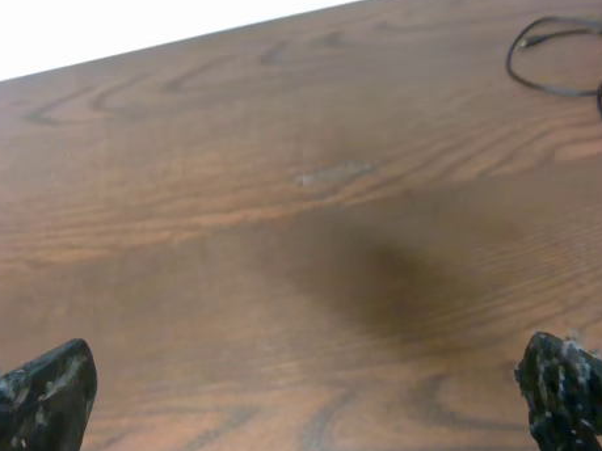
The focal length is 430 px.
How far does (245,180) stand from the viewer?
1.562ft

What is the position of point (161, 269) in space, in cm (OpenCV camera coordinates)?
(-14.1, 4.5, 43.1)

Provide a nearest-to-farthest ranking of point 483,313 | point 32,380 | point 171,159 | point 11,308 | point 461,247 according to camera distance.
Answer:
point 32,380 → point 483,313 → point 461,247 → point 11,308 → point 171,159

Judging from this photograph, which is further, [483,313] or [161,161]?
[161,161]

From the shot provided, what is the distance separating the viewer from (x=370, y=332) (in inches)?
14.62

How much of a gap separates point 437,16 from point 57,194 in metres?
0.543

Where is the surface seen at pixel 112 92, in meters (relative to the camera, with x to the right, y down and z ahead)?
(-0.262, -0.185, 0.587)

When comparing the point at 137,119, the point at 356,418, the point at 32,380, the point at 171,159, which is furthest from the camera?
the point at 137,119

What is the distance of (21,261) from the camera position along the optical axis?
1.509 ft

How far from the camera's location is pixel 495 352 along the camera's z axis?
1.144 ft

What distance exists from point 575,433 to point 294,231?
358 millimetres

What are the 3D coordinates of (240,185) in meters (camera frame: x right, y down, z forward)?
(-0.067, -0.044, 0.473)

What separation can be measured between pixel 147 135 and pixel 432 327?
40.2cm

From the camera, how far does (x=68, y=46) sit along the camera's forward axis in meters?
0.606

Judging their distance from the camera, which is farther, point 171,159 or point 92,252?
point 171,159

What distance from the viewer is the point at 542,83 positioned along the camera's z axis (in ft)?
1.611

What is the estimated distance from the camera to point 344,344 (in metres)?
0.369

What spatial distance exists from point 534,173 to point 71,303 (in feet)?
1.594

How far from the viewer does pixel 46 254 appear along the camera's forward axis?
18.09 inches

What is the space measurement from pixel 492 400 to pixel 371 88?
0.366m

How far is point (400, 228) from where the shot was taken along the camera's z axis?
419mm

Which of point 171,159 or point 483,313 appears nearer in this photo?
point 483,313

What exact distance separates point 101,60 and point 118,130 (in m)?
0.159
